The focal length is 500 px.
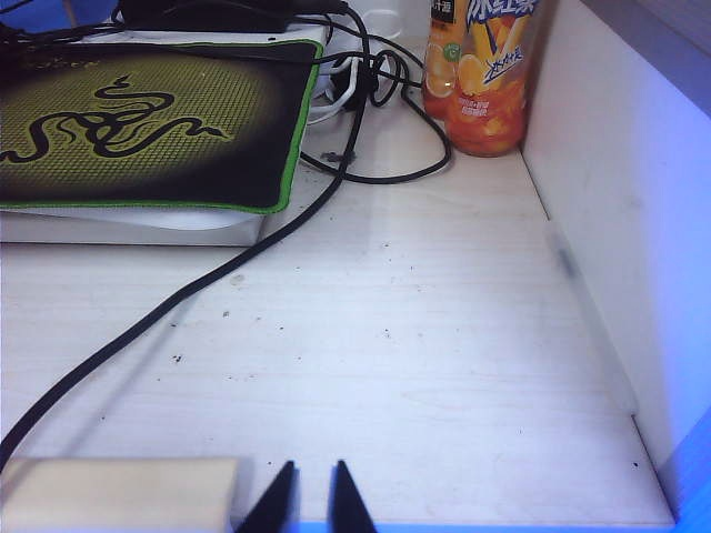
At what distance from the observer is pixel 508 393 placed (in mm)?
257

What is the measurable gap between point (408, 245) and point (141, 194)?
0.168m

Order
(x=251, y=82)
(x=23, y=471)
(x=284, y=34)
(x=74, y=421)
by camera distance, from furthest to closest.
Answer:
1. (x=284, y=34)
2. (x=251, y=82)
3. (x=74, y=421)
4. (x=23, y=471)

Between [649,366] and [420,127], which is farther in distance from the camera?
[420,127]

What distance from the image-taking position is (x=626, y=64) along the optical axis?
264mm

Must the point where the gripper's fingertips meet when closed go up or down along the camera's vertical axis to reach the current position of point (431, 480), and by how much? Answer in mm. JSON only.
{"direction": "down", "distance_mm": 58}

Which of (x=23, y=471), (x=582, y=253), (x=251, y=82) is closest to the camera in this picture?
(x=23, y=471)

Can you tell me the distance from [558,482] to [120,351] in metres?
0.230

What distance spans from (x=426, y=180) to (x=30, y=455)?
0.309 meters

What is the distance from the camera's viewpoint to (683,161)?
8.39 inches

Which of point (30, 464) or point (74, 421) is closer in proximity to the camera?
point (30, 464)

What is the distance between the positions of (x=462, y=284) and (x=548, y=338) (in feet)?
0.195

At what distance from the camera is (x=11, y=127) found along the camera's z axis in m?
0.335

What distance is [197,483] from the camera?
0.211 metres

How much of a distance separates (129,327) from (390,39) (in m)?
0.489

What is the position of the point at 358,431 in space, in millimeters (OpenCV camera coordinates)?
(-2, 79, 241)

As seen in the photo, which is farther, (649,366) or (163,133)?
(163,133)

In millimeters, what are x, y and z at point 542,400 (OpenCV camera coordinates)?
(90, 68, 254)

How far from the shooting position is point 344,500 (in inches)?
3.34

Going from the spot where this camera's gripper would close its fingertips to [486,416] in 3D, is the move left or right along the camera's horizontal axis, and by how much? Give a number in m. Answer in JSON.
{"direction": "right", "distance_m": 0.069}

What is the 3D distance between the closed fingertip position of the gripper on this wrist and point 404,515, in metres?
0.138

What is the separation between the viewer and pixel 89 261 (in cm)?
33.1

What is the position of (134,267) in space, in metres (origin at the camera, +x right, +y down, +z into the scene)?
(-0.147, 0.001, 0.328)

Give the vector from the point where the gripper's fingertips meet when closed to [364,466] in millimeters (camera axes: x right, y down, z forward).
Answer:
(10, 54, 133)

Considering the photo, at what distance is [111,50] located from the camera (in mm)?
438

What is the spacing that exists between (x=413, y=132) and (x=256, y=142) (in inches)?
7.69

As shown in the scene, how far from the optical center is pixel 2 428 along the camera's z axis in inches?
9.57
